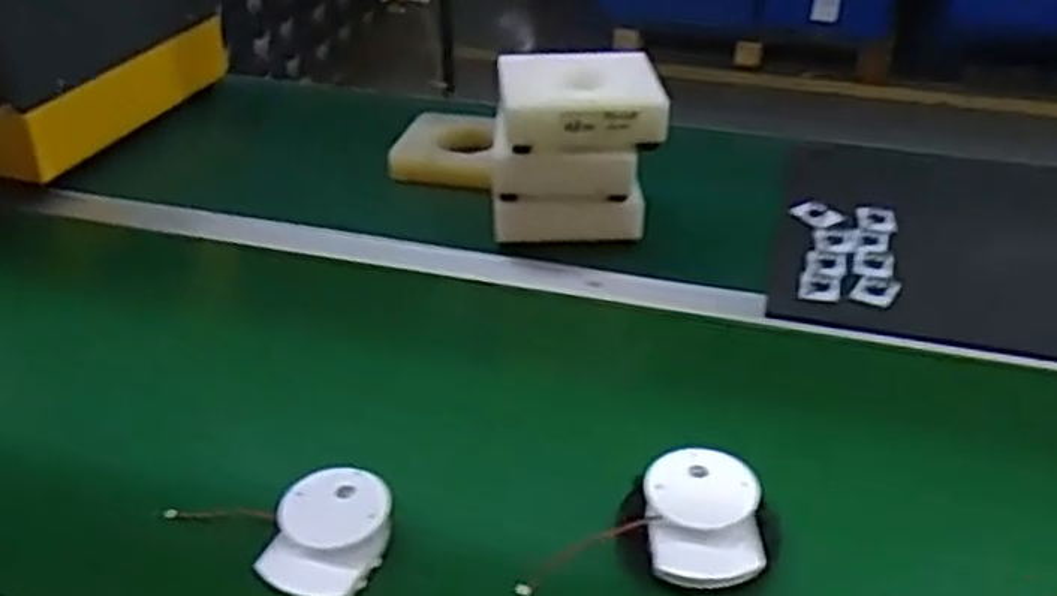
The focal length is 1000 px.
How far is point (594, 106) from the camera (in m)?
0.863
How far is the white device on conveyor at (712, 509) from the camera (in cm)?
59.7
